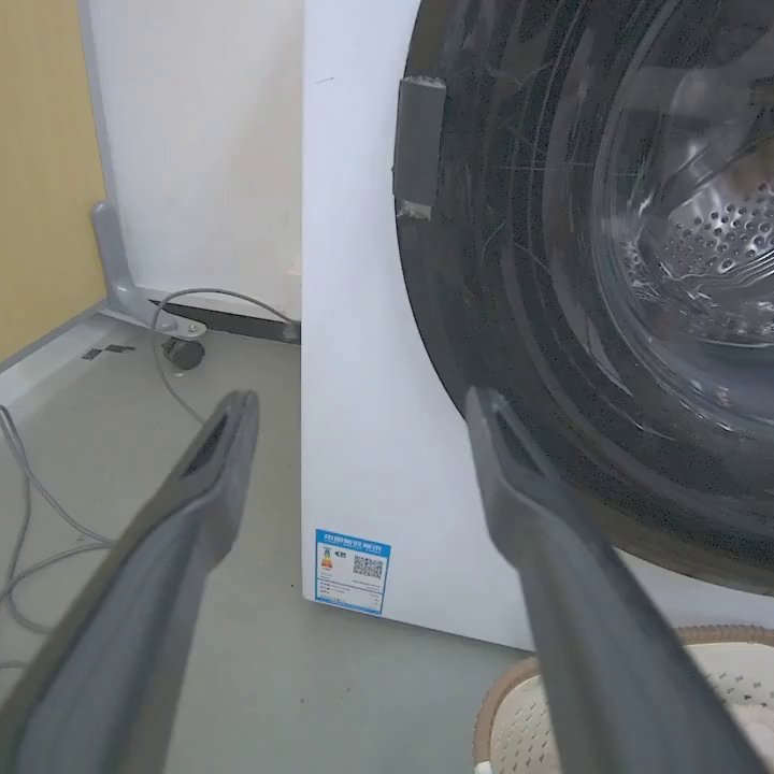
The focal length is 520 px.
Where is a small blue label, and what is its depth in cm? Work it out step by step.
Pixel: (352, 570)
Endpoints: (314, 568), (387, 577)
Size in pixels = √((387 - 314)² + (577 - 568)²) = 74 px
Actual size ≈ 6.9 cm
Distance = focal length · actual size / size in pixels = 520 · 6.9 / 74 = 48.5 cm
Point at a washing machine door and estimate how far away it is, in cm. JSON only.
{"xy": [507, 321], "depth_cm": 28.6}
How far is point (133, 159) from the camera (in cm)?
85.8
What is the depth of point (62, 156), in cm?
77.0
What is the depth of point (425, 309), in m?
0.28
